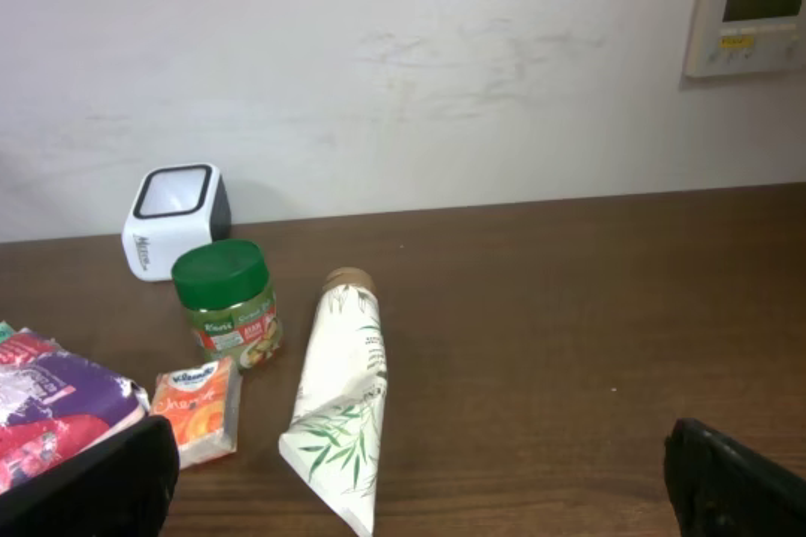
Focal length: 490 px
Q1. Someone directly behind the camera, looking where it looks, wants to face the green-lidded jar. Should they turn left or right?
A1. left

Q2. If this photo were flipped vertically, which side would the green-lidded jar be on, left or right?
A2. left

